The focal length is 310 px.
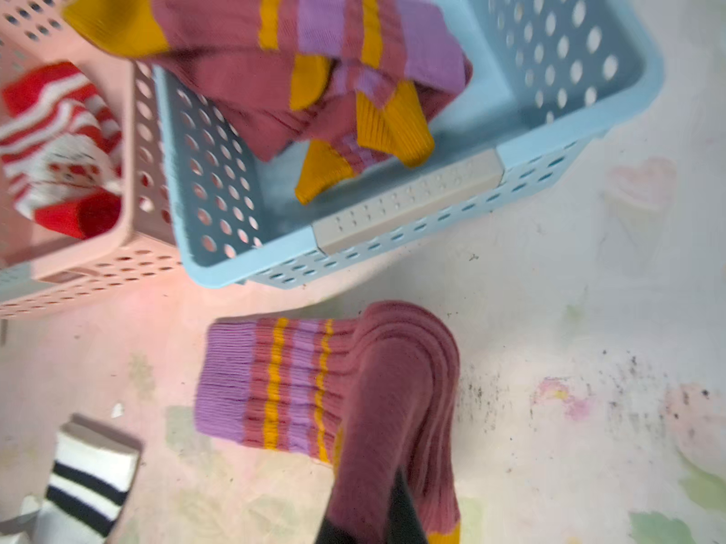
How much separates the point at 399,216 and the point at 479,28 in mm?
191

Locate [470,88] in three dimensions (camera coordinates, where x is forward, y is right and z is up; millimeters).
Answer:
(221, 76, 121)

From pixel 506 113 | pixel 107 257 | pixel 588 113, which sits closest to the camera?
pixel 588 113

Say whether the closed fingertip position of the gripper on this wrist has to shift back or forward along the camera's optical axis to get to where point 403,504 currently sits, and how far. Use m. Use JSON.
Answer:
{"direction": "back", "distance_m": 0.026}

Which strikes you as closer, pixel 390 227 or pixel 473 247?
pixel 390 227

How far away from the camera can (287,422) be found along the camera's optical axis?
0.196 m

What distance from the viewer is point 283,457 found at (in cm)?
19.7

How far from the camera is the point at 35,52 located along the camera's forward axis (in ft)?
1.045

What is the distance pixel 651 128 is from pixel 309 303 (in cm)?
24.2

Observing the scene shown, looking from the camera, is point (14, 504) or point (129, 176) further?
point (14, 504)

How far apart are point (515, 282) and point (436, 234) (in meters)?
0.056

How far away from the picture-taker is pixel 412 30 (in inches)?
6.80

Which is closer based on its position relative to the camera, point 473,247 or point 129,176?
point 129,176

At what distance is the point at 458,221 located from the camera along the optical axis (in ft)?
0.667

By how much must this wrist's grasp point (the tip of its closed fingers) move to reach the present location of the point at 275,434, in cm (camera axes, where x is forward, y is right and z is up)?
(10.3, -5.7, -4.6)

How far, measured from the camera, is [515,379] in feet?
0.587

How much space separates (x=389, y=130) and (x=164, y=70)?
128mm

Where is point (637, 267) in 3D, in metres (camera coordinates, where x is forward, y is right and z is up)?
(0.179, 0.159, 0.002)

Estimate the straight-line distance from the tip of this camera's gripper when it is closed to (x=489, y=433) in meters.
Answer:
0.116

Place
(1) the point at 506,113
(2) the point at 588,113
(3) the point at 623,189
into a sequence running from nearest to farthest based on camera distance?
(2) the point at 588,113 → (3) the point at 623,189 → (1) the point at 506,113

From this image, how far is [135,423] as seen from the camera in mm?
225

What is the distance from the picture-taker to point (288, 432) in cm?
19.5

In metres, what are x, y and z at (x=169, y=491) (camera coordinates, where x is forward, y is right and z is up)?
(0.208, -0.136, -0.144)

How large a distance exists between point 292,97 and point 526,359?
19.4 centimetres

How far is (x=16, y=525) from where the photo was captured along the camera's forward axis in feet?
0.748

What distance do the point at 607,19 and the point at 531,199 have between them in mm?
87

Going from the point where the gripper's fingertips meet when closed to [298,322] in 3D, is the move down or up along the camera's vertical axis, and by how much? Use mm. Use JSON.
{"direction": "up", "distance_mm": 21}
